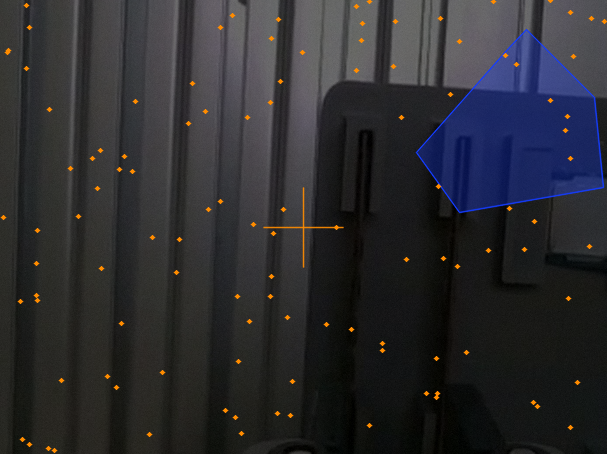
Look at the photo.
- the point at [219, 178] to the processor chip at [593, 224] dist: 0.150 meters.
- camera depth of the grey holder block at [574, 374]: 0.279 meters.
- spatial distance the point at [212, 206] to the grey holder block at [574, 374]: 0.163 meters.
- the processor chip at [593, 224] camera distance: 0.264 meters.
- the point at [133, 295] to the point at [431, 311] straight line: 0.121 meters.
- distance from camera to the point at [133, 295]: 0.289 meters.
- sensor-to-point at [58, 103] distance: 0.281 meters.
